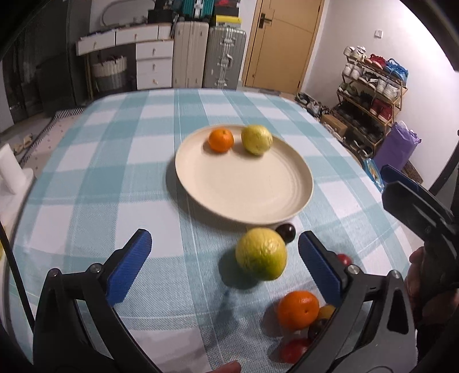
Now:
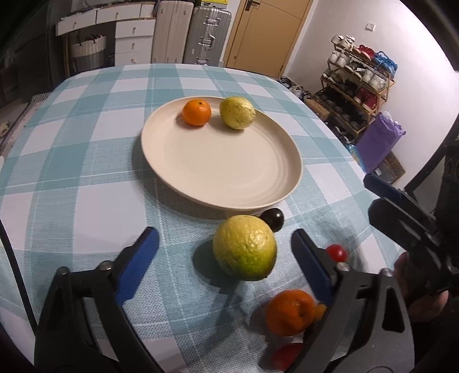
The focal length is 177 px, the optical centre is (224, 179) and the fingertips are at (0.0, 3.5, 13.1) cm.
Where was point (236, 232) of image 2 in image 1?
[254, 240]
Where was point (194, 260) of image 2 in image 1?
[220, 265]
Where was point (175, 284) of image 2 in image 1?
[203, 284]
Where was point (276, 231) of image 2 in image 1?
[288, 242]
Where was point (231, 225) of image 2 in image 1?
[250, 235]
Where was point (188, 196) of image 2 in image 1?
[215, 212]
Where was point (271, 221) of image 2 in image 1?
[284, 234]
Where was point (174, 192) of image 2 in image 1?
[204, 209]
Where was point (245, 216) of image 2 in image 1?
[262, 228]
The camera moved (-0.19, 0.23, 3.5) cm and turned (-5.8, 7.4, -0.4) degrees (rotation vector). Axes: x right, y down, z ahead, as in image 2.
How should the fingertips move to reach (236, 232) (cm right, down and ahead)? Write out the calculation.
In image 1: (254, 240)
Lens distortion: too large to triangulate
Estimated depth ≈ 11.0 cm
Right of the camera = (x − centre x) × depth ÷ focal length = (236 − 224) × 11.0 ÷ 177 = 0.7 cm
Down from the camera = (y − centre y) × depth ÷ focal length = (232 − 179) × 11.0 ÷ 177 = 3.3 cm
Offset = (right, down, depth) − fingertips = (0.7, 3.3, 11.0) − (0.0, 3.5, 13.1) = (0.7, -0.2, -2.1) cm
Between the fingers? yes
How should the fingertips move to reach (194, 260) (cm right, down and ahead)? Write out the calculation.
In image 1: (220, 265)
Lens distortion: small
Corrected for the turn = (220, 265) rotated by (5.8, -7.4, 0.4) degrees = (197, 245)
Shift in y = 245 − 260 = -15 px
Pixels from centre = 245 − 179 = 66 px
Depth = (focal length × move down − pixels from centre × move ahead) ÷ shift = (177 × 0.23 − 66 × 3.5) ÷ (-15) = (40.71 − 231) ÷ (-15) = -190.29 ÷ (-15) = 12.7 cm
Right of the camera ≈ -2.4 cm
Down from the camera ≈ 6.3 cm
Offset = (right, down, depth) − fingertips = (-2.4, 6.3, 12.7) − (0.0, 3.5, 13.1) = (-2.4, 2.8, -0.4) cm
Between the fingers? no
